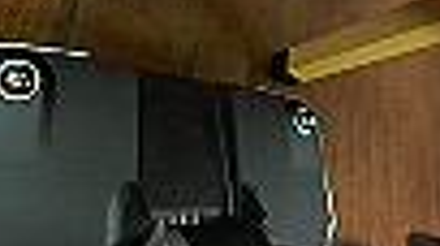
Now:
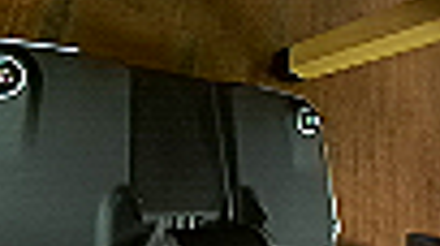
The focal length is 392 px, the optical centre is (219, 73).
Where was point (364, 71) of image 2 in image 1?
[360, 73]
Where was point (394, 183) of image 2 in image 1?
[389, 182]
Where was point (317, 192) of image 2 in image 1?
[313, 188]
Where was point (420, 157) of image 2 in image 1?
[414, 157]
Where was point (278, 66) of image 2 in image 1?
[275, 69]
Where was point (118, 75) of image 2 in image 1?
[127, 79]
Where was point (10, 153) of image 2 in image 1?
[27, 151]
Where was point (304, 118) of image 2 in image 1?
[300, 118]
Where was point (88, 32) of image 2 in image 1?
[95, 36]
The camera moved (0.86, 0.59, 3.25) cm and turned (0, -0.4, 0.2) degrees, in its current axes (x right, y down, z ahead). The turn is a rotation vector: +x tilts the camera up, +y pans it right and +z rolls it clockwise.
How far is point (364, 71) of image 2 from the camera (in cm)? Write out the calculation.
In image 1: (360, 73)
Lens distortion: small
With the camera's turn undone = (360, 73) rotated by (0, 0.4, -0.2) degrees = (363, 73)
Disparity in y = 73 - 71 = 2 px, too small to triangulate
Estimated depth ≈ 145.2 cm
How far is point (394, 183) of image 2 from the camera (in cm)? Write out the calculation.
In image 1: (389, 182)
Lens distortion: small
With the camera's turn undone = (389, 182) rotated by (0, 0.4, -0.2) degrees = (393, 182)
Disparity in x = 393 - 394 = -1 px, too small to triangulate
Estimated depth ≈ 140.4 cm
